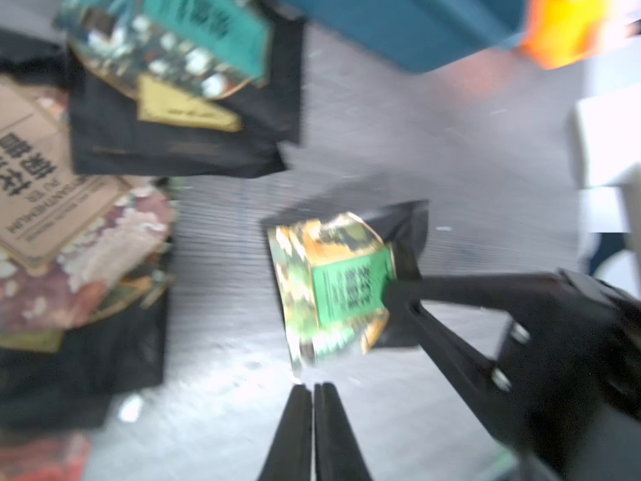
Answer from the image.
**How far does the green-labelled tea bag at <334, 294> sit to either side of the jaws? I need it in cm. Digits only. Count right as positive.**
1.5

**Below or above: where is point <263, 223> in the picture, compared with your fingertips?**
above

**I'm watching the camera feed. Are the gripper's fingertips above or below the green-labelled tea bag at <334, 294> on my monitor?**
below

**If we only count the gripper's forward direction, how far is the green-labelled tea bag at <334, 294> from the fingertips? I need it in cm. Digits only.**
6.6

